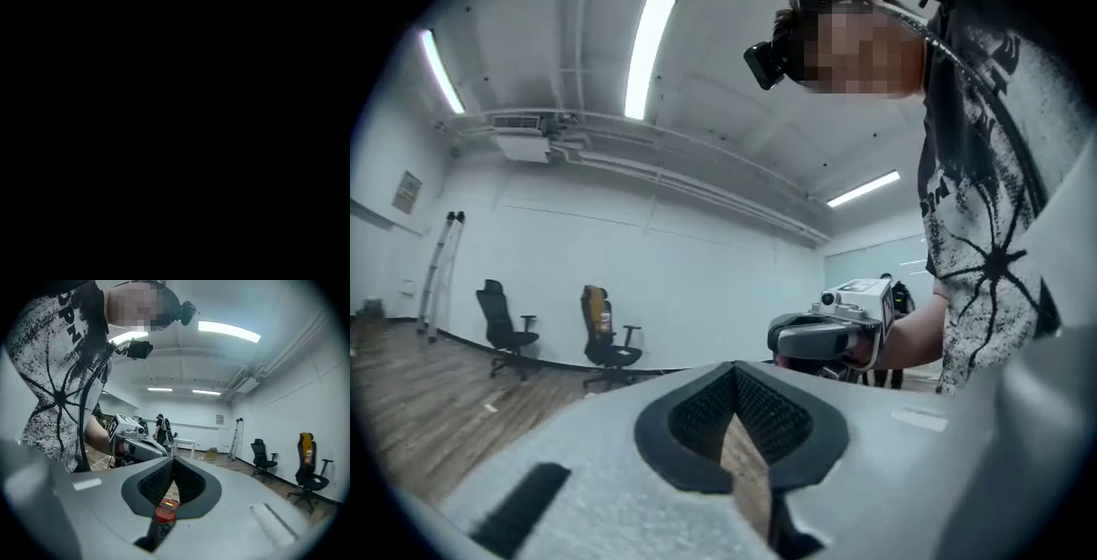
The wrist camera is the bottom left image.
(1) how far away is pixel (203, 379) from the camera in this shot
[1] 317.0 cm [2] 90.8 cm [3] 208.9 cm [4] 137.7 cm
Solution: [1]
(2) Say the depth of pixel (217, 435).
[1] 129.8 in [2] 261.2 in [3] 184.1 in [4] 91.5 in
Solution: [3]
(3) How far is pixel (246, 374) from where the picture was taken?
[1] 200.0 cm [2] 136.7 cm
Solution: [1]
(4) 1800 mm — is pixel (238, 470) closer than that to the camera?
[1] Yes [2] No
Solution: [2]
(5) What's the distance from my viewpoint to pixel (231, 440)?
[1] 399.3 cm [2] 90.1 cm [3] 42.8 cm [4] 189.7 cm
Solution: [1]
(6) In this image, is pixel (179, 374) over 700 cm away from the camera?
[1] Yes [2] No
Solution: [2]
